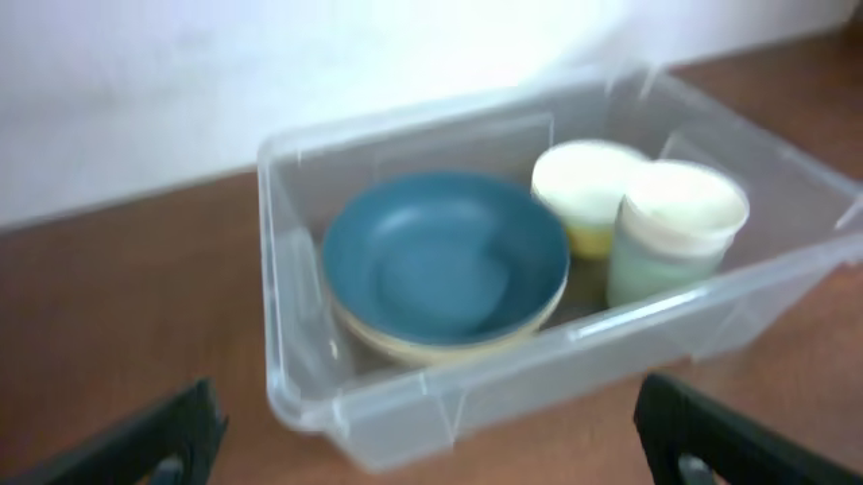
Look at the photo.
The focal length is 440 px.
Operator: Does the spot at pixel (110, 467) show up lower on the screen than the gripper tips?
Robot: yes
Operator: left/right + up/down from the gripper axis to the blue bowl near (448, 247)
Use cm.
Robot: right by 1.5 / down by 11.9
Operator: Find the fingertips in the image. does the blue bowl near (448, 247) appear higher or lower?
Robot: higher
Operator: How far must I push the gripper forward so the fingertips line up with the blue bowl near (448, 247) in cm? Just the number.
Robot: 31.0
